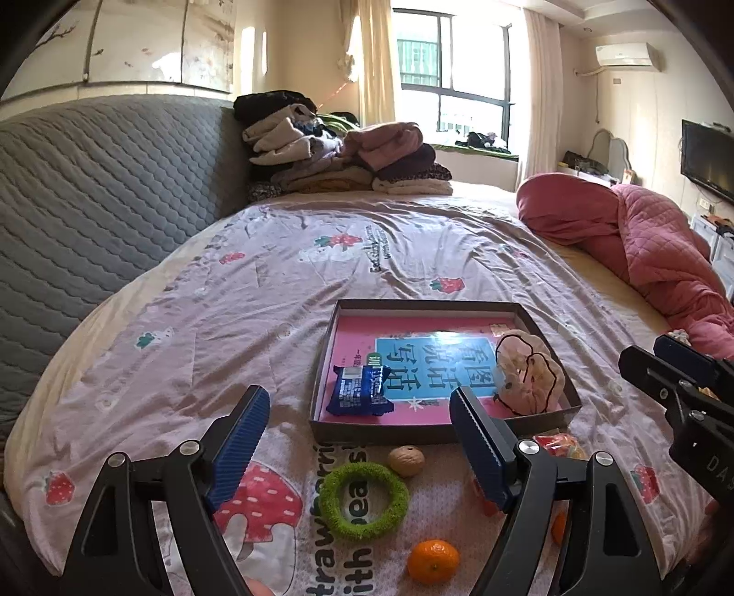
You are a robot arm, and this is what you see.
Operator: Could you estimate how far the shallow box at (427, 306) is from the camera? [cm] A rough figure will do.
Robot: 43 cm
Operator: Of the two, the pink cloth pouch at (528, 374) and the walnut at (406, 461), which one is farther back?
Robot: the pink cloth pouch
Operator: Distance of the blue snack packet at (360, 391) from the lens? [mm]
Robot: 284 mm
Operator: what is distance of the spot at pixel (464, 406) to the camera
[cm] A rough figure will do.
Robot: 10 cm
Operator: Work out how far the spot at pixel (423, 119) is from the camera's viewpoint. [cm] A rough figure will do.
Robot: 275 cm
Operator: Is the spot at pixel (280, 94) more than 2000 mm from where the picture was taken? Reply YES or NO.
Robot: NO
